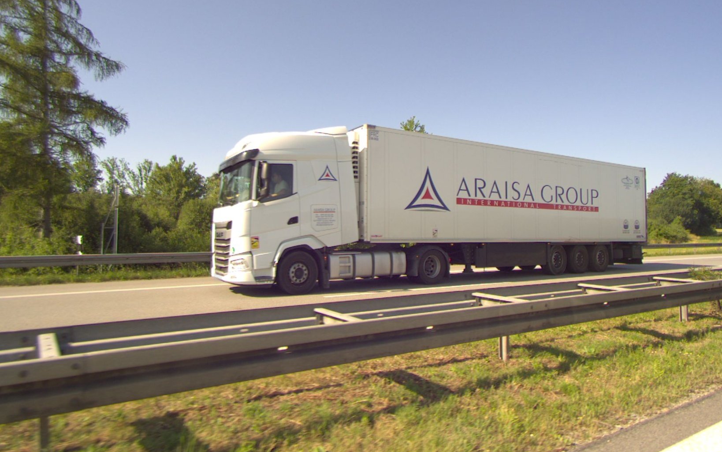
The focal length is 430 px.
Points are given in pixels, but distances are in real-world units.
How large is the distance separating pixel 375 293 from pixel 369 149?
11.4 ft

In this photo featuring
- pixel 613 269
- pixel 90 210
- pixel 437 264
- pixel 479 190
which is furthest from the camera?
pixel 613 269

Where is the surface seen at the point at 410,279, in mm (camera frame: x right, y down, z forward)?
(1541, 1610, 13691)

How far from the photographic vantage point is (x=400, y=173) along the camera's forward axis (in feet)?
38.6

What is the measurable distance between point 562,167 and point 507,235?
3687 mm

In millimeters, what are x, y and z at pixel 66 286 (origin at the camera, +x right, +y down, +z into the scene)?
(-8478, 1660, 12303)

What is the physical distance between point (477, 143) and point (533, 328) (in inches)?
375

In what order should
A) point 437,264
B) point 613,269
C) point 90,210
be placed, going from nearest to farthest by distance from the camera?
1. point 437,264
2. point 90,210
3. point 613,269

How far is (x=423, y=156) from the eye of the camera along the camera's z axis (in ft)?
39.1

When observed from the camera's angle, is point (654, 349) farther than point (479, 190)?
No

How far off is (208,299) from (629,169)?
16605 millimetres

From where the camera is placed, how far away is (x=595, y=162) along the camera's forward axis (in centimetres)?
1637

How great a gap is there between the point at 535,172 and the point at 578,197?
2.46 meters

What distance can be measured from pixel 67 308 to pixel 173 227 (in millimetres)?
48312

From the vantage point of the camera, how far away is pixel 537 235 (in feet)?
47.5

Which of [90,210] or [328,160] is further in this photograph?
[90,210]

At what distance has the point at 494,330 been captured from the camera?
163 inches

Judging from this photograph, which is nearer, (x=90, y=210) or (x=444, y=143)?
(x=444, y=143)

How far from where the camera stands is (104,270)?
50.2ft

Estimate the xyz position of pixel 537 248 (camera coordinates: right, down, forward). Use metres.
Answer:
(5.79, 0.71, 14.47)

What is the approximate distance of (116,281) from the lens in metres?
13.0

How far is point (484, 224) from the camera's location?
13.2 m

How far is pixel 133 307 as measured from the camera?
8.71m
